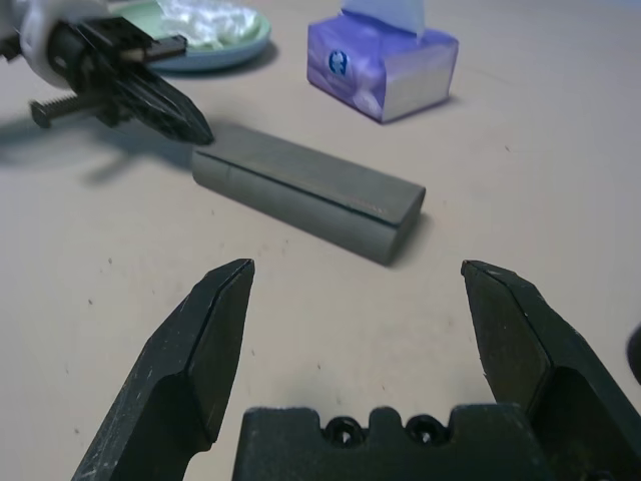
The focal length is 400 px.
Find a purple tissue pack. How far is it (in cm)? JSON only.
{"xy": [391, 72], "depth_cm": 34.1}
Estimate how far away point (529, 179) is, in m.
0.308
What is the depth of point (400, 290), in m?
0.217
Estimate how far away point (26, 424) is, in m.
0.153
